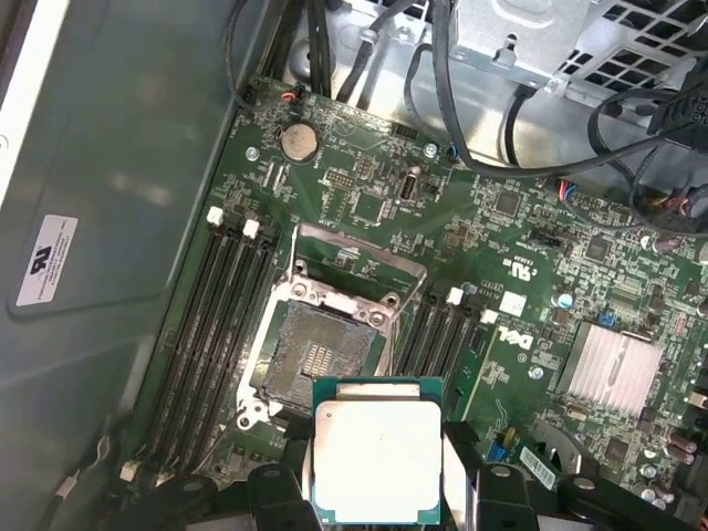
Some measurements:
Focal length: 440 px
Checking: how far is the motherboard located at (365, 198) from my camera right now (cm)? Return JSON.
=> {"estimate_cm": 25.1}
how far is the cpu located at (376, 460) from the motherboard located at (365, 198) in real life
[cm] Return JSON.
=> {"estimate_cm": 15.0}
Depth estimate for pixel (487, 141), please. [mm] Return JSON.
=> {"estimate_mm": 264}
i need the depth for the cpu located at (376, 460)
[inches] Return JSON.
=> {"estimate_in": 5.7}
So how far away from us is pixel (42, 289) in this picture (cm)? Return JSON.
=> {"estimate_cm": 14.3}
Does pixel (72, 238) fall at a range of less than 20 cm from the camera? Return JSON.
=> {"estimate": true}
